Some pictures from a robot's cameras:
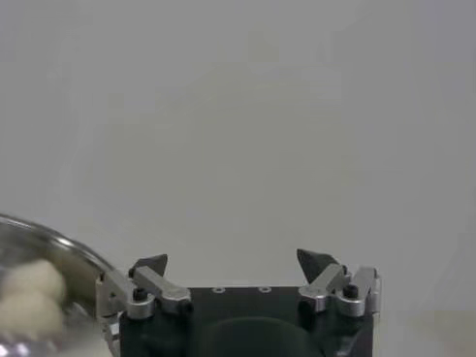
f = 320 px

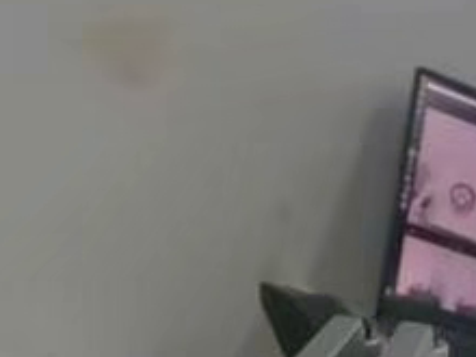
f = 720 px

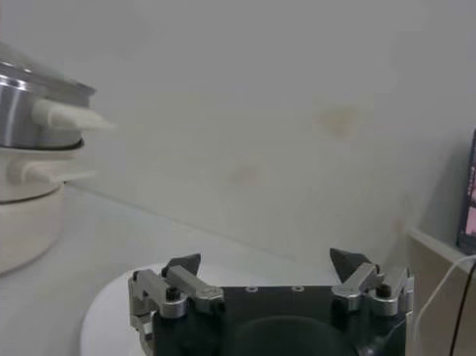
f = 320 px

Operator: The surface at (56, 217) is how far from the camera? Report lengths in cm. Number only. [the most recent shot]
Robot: 41.4
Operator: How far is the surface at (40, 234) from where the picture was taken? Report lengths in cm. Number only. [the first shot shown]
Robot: 44.7
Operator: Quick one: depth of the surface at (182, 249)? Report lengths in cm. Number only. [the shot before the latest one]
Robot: 74.0
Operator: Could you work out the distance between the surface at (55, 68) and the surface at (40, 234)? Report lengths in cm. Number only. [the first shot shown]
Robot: 52.7
